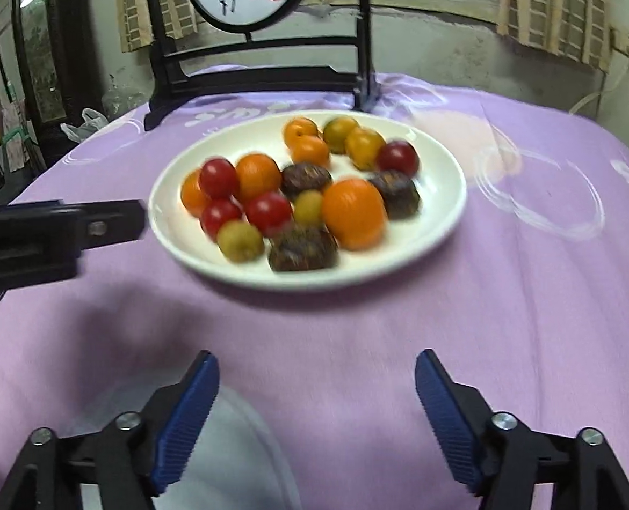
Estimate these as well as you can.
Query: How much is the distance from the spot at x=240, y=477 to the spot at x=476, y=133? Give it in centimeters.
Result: 39.6 centimetres.
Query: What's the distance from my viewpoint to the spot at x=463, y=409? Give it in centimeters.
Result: 7.4 centimetres.
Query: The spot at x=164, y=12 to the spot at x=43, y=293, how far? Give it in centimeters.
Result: 113.6 centimetres.
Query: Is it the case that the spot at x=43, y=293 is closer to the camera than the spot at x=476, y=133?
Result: Yes.
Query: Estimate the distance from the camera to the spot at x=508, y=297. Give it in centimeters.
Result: 19.0 centimetres.
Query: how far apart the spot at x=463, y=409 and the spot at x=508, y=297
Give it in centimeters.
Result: 14.7 centimetres.
